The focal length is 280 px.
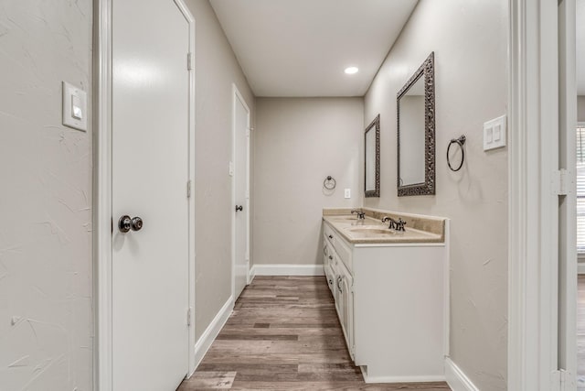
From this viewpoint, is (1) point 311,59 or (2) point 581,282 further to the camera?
(2) point 581,282

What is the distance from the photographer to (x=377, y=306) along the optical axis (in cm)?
158

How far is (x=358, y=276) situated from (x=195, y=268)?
3.15ft

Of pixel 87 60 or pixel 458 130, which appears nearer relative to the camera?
pixel 87 60

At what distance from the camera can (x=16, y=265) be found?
649mm

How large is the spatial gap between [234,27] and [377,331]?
2.39 meters

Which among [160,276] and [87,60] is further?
[160,276]

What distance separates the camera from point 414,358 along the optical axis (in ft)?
5.14

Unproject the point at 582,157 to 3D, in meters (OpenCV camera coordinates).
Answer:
(4.00, -0.53, 3.88)

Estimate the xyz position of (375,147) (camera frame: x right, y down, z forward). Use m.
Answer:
(0.91, -0.52, 3.09)

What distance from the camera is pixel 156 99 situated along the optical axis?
1271mm

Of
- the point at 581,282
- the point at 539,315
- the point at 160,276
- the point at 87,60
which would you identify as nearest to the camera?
the point at 87,60

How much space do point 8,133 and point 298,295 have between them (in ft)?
8.83

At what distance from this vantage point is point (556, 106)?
1.03 metres

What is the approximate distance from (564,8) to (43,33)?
5.46 feet

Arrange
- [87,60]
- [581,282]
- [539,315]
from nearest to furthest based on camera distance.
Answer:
1. [87,60]
2. [539,315]
3. [581,282]

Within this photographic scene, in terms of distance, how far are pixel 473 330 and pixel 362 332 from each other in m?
0.54

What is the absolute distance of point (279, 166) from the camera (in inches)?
147

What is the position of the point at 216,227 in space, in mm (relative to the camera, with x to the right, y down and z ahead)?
(-571, 239, 2104)

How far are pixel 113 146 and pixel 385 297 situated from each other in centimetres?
148

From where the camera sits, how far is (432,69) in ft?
5.63

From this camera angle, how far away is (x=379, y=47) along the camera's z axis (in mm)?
2512

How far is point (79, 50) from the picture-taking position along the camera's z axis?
838 millimetres
